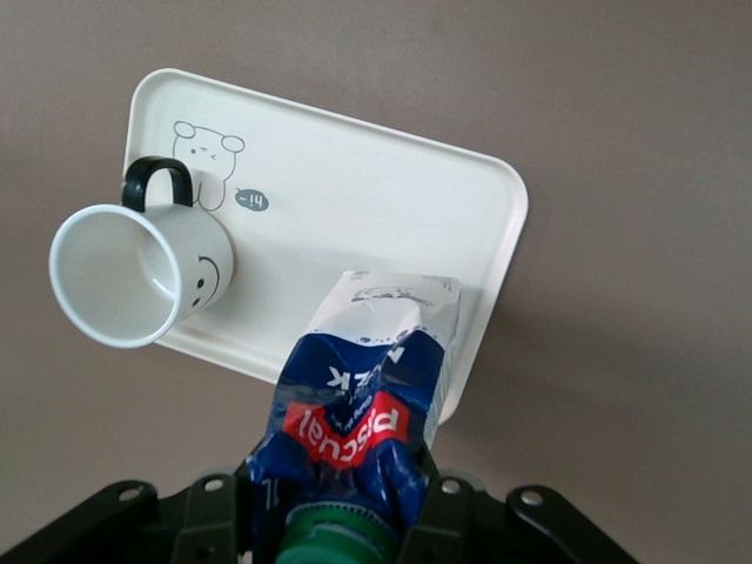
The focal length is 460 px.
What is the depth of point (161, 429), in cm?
42.7
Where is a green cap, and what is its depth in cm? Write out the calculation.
Position in the image: (327, 531)
Endpoints: (286, 532), (393, 532)
Apparent span = 393 − 286 = 107 px
Actual span ≈ 2.7 cm
Depth = focal length × actual span / apparent span = 460 × 2.7 / 107 = 11.6 cm
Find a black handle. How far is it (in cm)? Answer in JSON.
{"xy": [142, 167], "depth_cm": 29.4}
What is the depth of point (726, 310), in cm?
32.4
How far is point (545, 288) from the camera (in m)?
0.34
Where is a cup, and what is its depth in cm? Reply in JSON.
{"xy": [134, 269], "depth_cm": 36.7}
